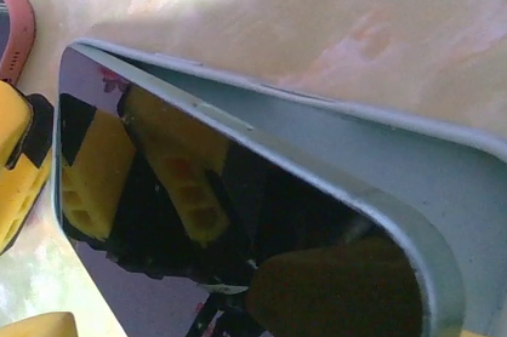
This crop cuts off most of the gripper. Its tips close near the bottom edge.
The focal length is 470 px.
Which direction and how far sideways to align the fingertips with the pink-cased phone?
Around 7.9 cm left.
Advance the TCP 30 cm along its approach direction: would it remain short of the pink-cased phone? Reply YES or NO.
NO
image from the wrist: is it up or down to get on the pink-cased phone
Direction: up.
